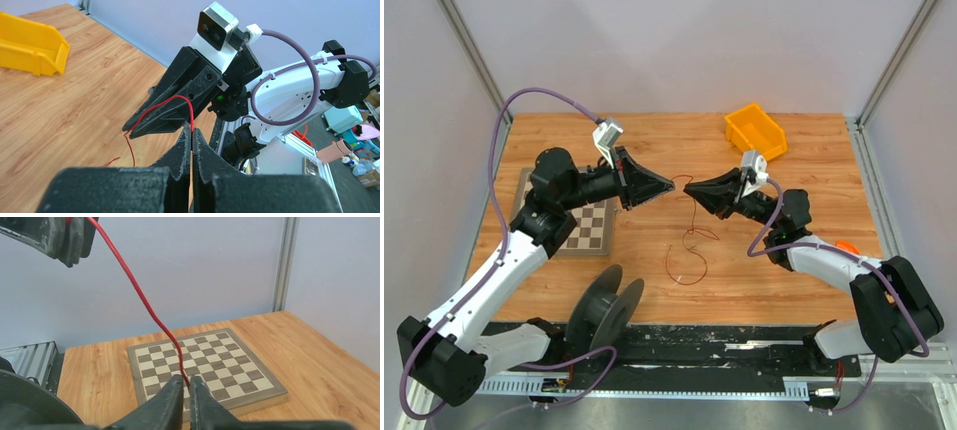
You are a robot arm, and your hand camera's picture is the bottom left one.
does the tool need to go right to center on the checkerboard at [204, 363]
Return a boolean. True
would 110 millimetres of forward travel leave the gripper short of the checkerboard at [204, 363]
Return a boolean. True
